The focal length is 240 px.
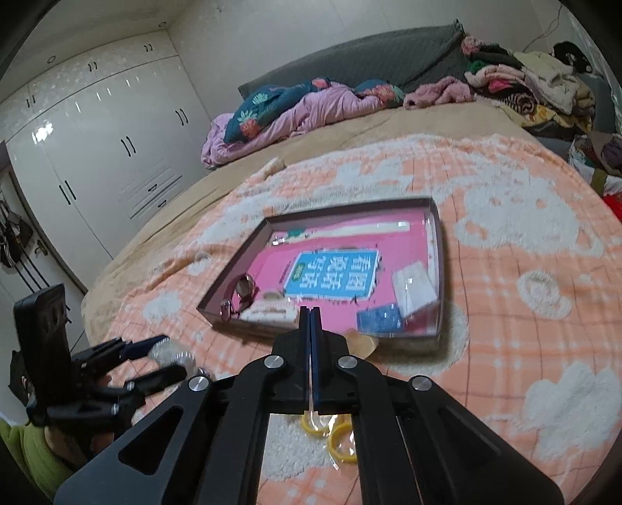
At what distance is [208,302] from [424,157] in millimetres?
570

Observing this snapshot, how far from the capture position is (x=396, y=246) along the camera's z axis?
1.021 ft

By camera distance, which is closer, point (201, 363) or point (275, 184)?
point (201, 363)

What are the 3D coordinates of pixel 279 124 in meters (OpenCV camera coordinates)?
(-0.193, -0.852, 1.377)

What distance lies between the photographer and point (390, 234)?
1.100ft

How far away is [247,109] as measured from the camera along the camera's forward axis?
4.414 feet

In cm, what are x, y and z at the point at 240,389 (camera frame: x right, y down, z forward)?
(-2.1, 4.1, 6.2)

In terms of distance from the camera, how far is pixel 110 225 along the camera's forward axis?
1633mm

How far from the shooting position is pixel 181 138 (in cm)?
222.9

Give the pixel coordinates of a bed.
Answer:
(350, 128)

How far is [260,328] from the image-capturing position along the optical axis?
0.829 ft

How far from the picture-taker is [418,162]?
1.638 ft

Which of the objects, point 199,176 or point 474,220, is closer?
point 474,220

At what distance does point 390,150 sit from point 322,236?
39.9 cm

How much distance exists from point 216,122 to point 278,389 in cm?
203.3

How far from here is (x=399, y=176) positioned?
474 mm

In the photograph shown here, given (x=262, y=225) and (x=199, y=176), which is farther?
(x=199, y=176)

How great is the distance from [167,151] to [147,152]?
24.7 centimetres
